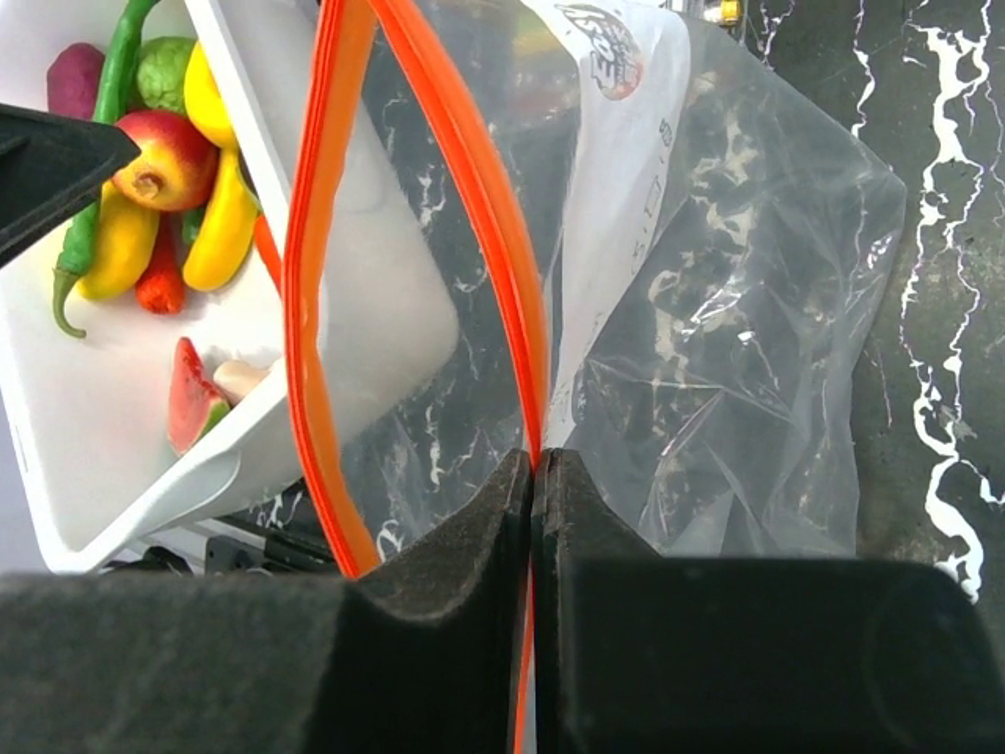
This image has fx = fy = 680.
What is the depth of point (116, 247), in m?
0.523
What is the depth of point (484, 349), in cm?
44.0
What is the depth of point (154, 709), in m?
0.030
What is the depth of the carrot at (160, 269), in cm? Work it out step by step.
True span ≈ 7.2 cm
Opposite edges: (160, 226), (160, 313)
Apparent span = 313 − 226 = 87 px
Depth = focal length × true span ÷ apparent span = 680 × 7.2 ÷ 87 = 56.3 cm
